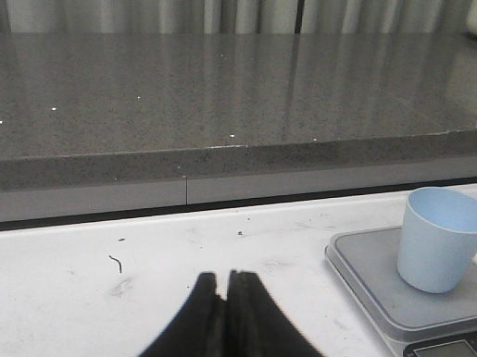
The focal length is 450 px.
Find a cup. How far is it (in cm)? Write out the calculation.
Location: (440, 240)
Opposite edges: (423, 290), (456, 191)
Size in the image = sqrt((456 - 423)**2 + (290 - 191)**2) = 104 px
Actual size ~ 10.1 cm
Distance from the camera = focal length * actual size / size in the image = 450 * 10.1 / 104 = 43.7 cm
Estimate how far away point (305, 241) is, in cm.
56.7
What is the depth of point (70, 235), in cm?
55.7
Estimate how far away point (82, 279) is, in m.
0.491
